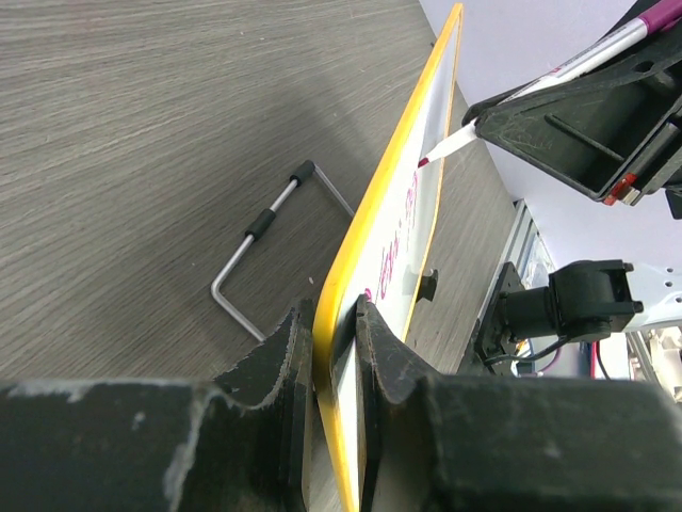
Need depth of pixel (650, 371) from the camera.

That's 114.3 cm.

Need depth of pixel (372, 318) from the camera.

That's 12.0 cm.

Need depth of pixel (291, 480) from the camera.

That's 6.6 cm.

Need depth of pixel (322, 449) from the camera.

That's 28.4 cm.

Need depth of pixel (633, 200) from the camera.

That's 22.9 cm.

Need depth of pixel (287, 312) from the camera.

That's 29.2 cm.

